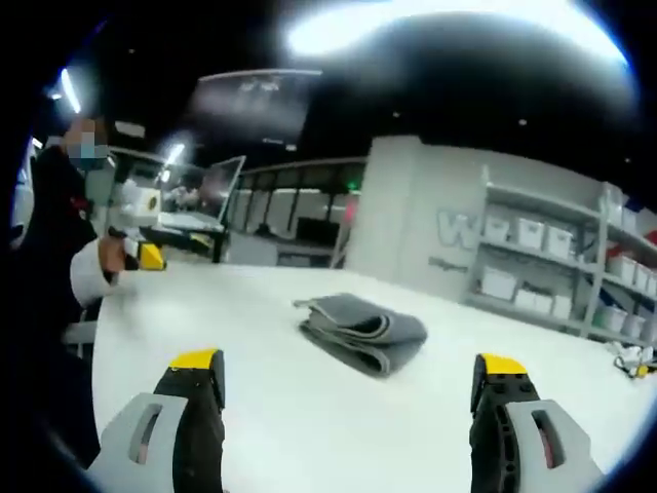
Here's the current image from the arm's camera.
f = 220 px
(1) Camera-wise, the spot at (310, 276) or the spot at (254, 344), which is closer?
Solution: It looks like the spot at (254, 344) is nearer.
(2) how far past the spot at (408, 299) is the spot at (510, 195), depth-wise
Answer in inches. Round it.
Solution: Around 32 inches deeper.
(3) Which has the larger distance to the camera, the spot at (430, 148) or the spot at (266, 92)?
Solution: The more distant is the spot at (430, 148).
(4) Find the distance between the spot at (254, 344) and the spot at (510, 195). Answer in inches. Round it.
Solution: That's roughly 94 inches.
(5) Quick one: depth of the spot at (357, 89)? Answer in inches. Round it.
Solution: I'd say 84 inches.
